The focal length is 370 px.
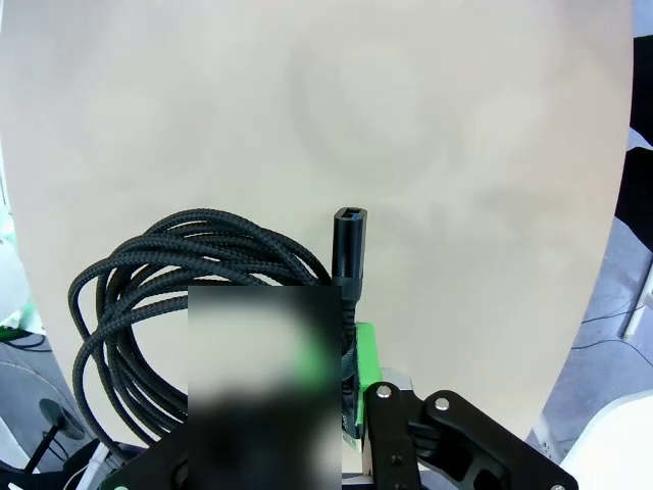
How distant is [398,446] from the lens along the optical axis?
0.081 m

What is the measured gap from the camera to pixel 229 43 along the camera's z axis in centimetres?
22.9

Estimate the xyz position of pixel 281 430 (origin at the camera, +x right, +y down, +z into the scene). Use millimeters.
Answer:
(-10, 40, 76)

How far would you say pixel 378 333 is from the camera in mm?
322

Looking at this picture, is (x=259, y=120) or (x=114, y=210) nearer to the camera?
(x=259, y=120)

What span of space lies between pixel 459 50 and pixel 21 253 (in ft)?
1.504

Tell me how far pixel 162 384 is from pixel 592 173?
1.119 ft

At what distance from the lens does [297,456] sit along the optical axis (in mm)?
74

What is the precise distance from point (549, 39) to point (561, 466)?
24.86 inches

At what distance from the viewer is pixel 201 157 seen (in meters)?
0.264

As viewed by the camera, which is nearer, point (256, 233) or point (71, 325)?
point (256, 233)

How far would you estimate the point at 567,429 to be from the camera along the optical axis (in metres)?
1.643

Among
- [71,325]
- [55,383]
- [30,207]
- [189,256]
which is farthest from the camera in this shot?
[55,383]

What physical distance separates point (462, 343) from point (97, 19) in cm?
43.2

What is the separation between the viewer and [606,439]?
0.432 m

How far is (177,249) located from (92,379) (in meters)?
0.379

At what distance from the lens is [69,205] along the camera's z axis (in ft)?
0.926

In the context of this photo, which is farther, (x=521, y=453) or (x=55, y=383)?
(x=55, y=383)

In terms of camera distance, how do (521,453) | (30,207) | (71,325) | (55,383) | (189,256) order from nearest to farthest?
1. (521,453)
2. (189,256)
3. (30,207)
4. (71,325)
5. (55,383)

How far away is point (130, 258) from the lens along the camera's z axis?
114 mm

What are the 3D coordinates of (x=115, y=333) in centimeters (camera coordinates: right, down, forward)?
(-8.6, 3.3, 13.2)

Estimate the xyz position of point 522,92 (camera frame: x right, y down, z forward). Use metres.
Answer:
(0.147, -0.121, 0.233)

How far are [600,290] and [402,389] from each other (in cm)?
165.6
